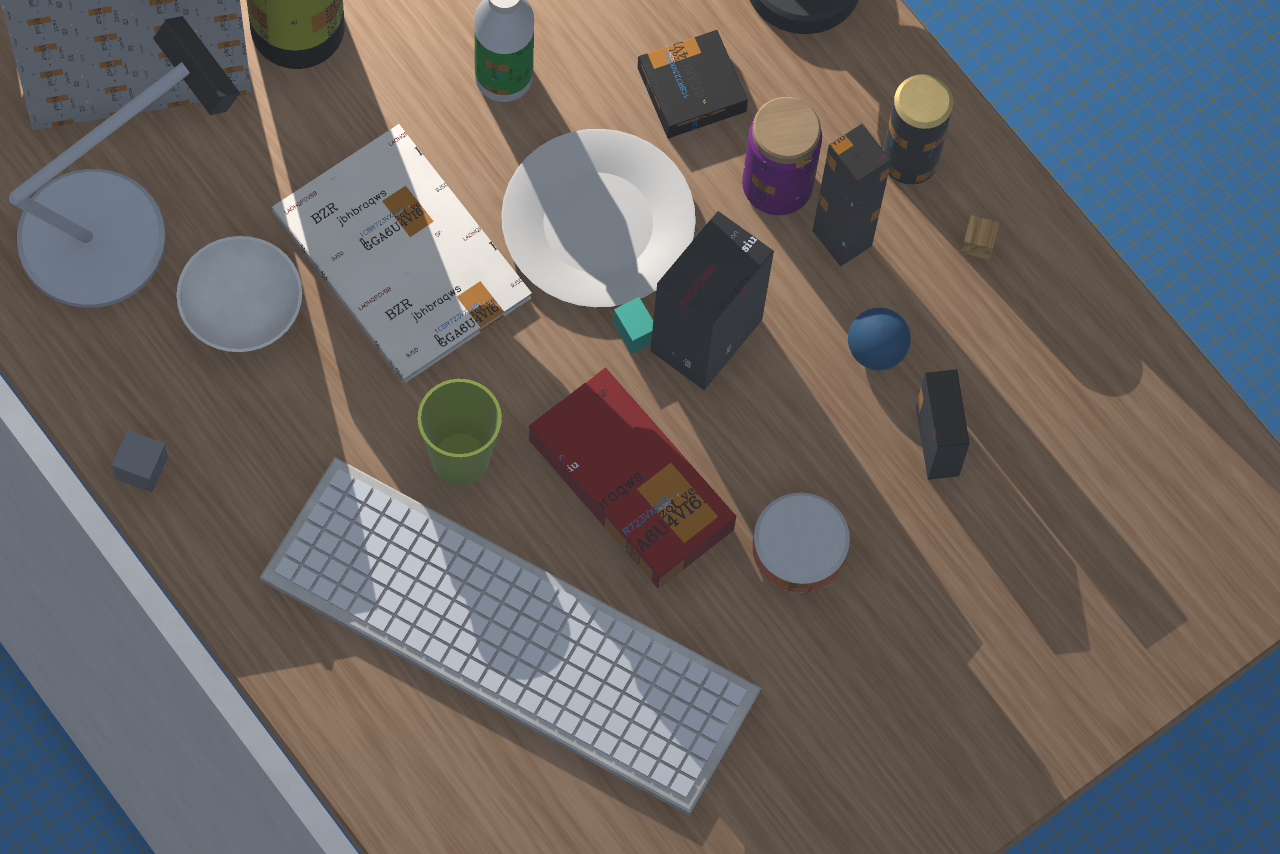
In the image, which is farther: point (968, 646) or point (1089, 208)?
point (1089, 208)

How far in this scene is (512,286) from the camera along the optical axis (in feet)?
12.181

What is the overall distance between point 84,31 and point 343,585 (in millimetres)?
538

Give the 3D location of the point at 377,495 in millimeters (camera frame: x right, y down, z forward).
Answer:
(-233, 61, 3634)

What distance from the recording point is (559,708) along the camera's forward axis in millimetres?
3572

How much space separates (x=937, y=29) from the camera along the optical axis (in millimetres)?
4766

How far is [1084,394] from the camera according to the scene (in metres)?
3.710

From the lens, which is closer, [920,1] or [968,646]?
[968,646]

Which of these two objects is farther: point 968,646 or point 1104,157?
point 1104,157

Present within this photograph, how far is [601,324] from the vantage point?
371.7cm

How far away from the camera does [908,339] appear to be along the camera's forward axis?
3.679 m

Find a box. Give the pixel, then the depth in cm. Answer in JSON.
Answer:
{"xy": [851, 194], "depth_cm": 359.9}

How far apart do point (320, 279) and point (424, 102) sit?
200mm

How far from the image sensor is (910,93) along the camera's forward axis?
3660 mm

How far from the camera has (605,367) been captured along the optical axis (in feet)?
12.008

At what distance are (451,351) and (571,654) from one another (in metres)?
0.310

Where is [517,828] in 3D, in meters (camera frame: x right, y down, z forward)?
(-0.106, 0.349, 3.551)

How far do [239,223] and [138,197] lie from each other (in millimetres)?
95
